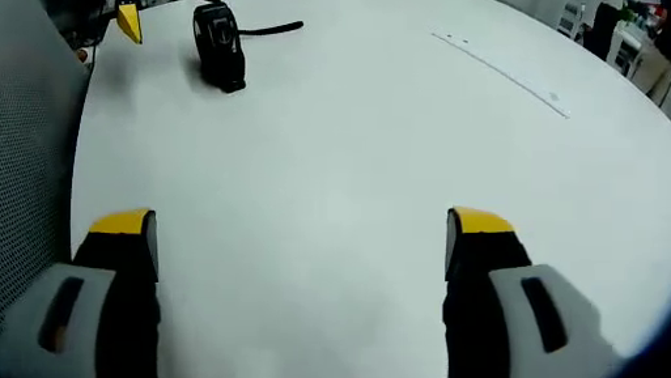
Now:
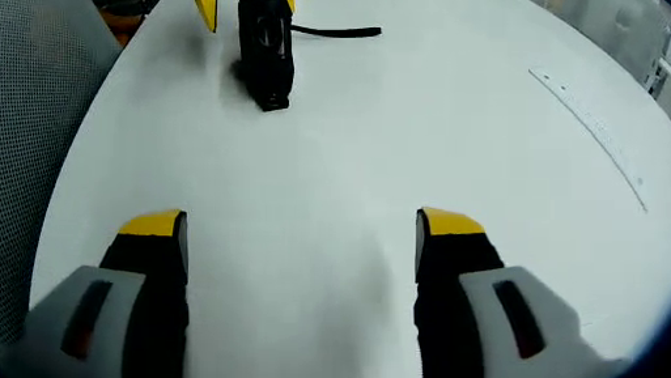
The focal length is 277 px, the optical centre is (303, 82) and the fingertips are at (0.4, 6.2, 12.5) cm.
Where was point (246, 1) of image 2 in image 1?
[201, 14]
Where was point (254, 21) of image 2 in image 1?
[212, 26]
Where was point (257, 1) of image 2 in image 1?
[209, 12]
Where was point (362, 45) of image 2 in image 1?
[292, 37]
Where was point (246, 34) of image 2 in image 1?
[205, 37]
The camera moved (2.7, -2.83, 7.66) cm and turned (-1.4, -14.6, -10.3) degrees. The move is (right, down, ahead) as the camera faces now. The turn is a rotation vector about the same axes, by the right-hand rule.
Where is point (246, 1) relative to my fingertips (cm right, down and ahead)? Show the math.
Match in image 1: (201, 14)
Lens distortion: too large to triangulate
Estimated depth ~ 22.9 cm
Right of the camera ~ -5.0 cm
Down from the camera ~ -6.9 cm
From the fingertips = (right, down, depth) - fingertips = (-5.0, -6.9, 22.9) - (0.4, 6.2, 12.5) = (-5.4, -13.1, 10.4) cm
Between the fingers? no
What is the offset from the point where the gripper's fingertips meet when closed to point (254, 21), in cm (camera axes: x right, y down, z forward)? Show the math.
Match in image 1: (212, 26)
Lens distortion: too large to triangulate
Estimated depth ~ 22.7 cm
Right of the camera ~ -4.2 cm
Down from the camera ~ -5.1 cm
From the fingertips = (right, down, depth) - fingertips = (-4.2, -5.1, 22.7) - (0.4, 6.2, 12.5) = (-4.6, -11.3, 10.2) cm
Between the fingers? no
